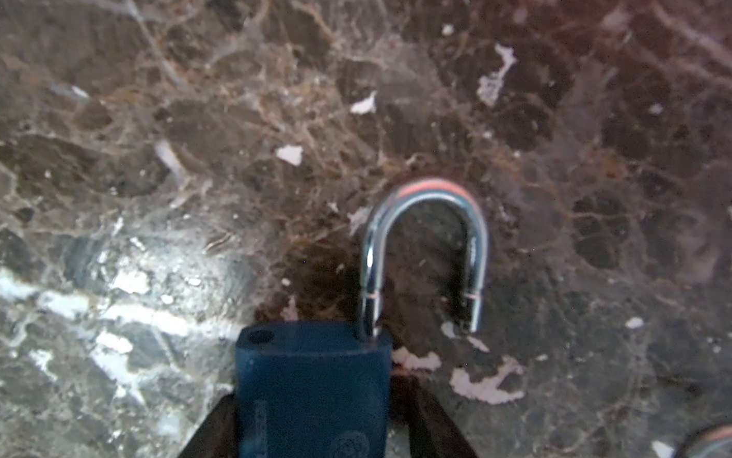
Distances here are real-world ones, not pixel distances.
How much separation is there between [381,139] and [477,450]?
0.09 meters

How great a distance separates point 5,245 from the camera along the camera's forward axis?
3.01 inches

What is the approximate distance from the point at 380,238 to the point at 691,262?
0.08 m

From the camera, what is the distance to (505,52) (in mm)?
83

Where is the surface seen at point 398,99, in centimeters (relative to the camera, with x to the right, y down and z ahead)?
(0.7, -2.8, 8.2)

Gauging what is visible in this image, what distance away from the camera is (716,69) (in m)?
0.09

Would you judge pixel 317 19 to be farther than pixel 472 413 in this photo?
No

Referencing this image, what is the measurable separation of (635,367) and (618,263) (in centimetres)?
3.0

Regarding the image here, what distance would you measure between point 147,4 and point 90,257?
2.30 inches

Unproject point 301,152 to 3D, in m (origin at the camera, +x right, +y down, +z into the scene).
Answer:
(-0.016, -0.017, 0.081)

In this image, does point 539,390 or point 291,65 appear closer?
point 291,65

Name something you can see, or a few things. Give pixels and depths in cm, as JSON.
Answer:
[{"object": "blue padlock", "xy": [312, 407], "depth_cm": 8.1}, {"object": "marble table", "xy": [100, 106], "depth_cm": 7.3}]

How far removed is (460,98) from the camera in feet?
0.27

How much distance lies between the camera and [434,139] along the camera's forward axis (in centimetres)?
8.5

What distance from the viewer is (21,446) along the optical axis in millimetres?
89

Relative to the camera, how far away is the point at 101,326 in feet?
0.28

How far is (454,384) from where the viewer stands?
0.333ft
